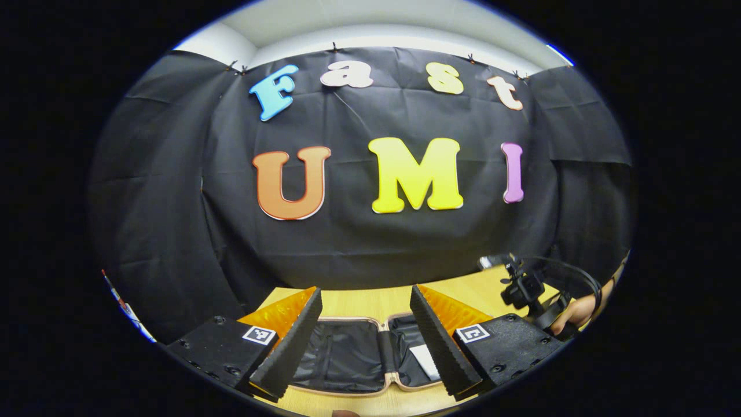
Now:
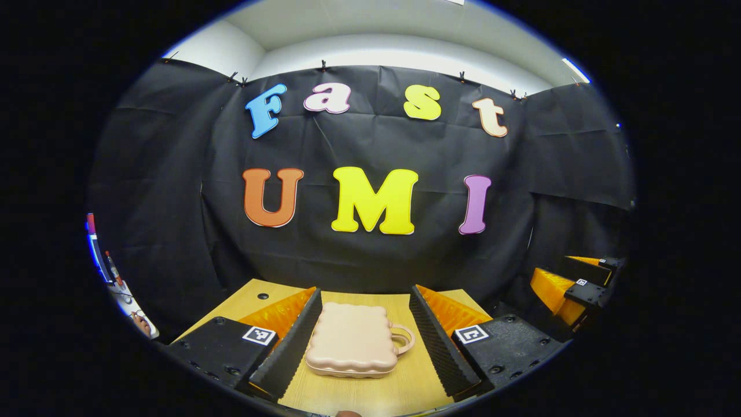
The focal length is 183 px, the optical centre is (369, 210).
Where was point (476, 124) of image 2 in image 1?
[495, 99]
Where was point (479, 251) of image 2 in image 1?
[520, 222]
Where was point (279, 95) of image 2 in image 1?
[290, 75]
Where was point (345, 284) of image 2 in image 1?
[392, 277]
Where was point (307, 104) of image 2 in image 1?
[325, 80]
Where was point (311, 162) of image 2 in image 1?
[337, 138]
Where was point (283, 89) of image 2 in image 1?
[294, 69]
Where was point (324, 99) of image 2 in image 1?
[343, 75]
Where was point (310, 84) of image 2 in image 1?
[323, 64]
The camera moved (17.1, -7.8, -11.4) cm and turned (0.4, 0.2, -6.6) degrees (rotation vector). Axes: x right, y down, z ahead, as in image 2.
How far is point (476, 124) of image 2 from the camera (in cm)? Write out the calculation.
Match in image 1: (495, 99)
Lens distortion: too large to triangulate
Estimated depth ~ 73.1 cm
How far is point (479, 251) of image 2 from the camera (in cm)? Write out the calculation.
Match in image 1: (520, 222)
Lens distortion: too large to triangulate
Estimated depth ~ 77.5 cm
